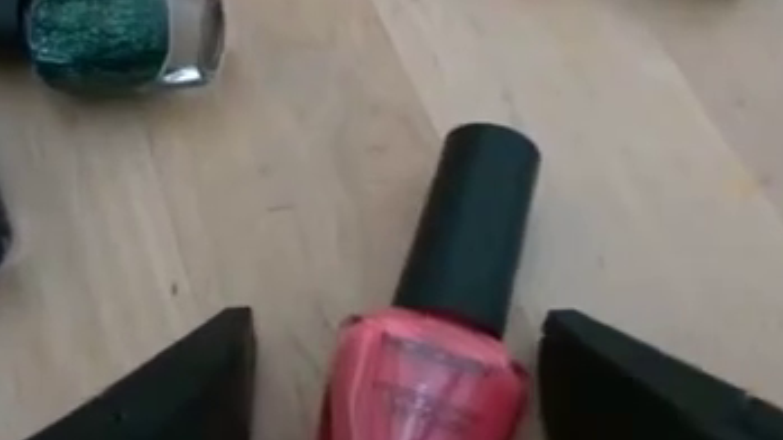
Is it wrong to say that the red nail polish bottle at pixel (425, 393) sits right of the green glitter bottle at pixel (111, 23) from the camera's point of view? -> No.
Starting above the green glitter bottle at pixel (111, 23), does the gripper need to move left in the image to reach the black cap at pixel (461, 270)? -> No.
